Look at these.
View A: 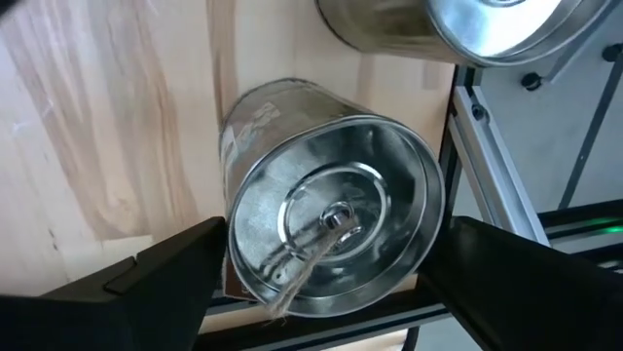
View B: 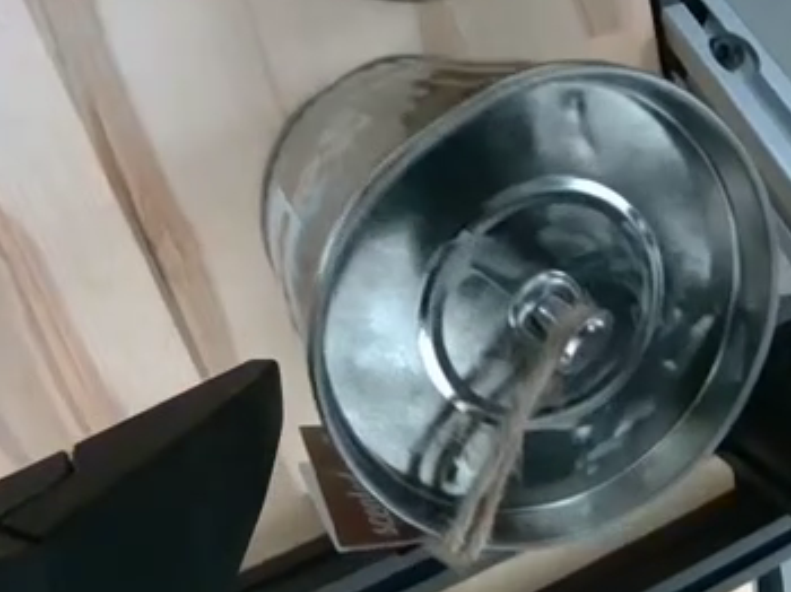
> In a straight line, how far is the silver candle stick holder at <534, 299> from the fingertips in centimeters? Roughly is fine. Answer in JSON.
{"value_cm": 3}
